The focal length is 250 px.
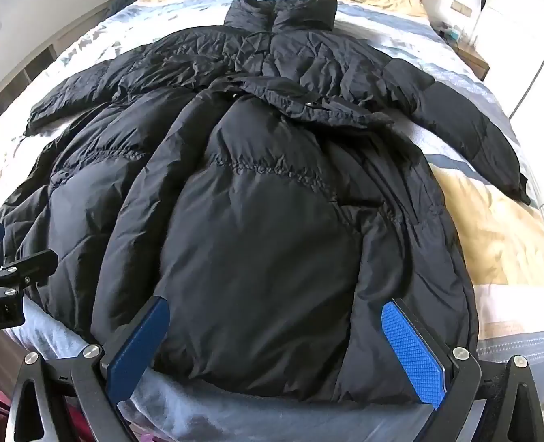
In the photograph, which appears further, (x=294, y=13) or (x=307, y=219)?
(x=294, y=13)

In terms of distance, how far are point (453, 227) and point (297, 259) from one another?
0.530ft

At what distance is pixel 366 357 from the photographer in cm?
14.6

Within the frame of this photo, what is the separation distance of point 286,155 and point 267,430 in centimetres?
23.1

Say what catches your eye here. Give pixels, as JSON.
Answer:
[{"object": "bed", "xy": [505, 233]}]

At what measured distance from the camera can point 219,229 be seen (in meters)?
0.17

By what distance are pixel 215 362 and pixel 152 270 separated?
0.255 ft

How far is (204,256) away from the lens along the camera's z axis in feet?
0.53

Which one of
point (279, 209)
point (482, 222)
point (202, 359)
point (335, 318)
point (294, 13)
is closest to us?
point (202, 359)

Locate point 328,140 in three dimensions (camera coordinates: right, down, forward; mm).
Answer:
(61, -88, 255)

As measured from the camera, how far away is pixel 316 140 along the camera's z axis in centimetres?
24.7

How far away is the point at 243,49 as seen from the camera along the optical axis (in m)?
0.42

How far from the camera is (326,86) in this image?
328 mm

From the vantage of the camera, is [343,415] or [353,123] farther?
[353,123]

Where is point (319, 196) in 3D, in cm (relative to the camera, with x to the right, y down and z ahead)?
(4.0, -2.1, 20.8)

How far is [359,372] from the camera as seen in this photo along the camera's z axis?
0.463 feet

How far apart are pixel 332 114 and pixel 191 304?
215 millimetres

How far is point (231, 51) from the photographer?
41.9cm
